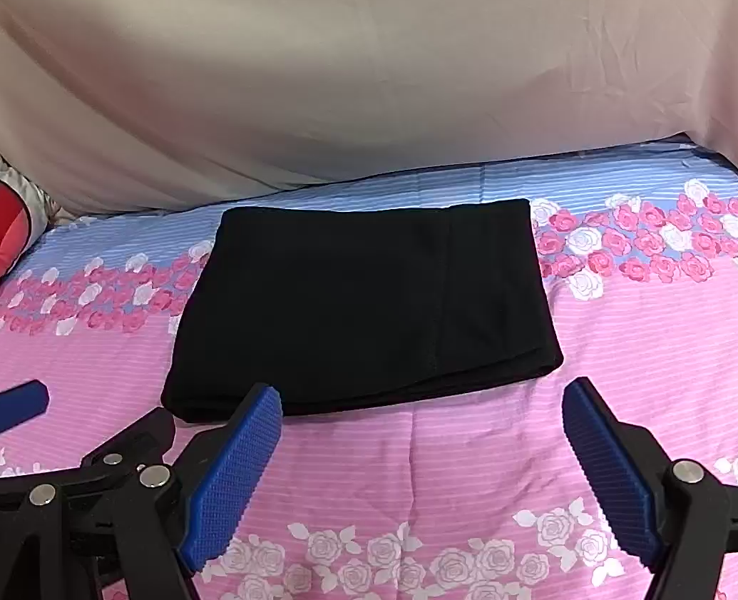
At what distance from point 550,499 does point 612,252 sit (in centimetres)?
23.9

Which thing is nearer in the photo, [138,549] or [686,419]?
[138,549]

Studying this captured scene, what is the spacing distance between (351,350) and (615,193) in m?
0.327

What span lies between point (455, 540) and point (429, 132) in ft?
1.107

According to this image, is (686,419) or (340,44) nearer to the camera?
(686,419)

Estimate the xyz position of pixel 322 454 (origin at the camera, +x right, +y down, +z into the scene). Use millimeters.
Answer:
(-35, 111, 300)

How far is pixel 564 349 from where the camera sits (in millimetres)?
312

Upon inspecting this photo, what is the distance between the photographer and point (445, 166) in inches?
19.01

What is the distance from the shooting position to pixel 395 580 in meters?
0.229

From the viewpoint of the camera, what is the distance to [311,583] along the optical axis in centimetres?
23.6

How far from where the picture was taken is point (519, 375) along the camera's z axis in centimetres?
29.1

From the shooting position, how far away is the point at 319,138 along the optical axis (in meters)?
0.396

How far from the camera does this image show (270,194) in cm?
53.4

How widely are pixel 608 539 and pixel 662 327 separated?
0.181m

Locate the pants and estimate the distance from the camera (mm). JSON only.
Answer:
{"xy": [366, 302], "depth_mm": 328}

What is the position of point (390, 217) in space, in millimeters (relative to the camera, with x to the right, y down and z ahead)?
(18, -72, 378)

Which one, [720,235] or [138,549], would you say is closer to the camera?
[138,549]

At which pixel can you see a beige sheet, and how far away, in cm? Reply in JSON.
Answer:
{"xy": [387, 16], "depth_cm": 28.1}

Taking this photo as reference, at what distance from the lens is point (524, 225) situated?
1.107 feet
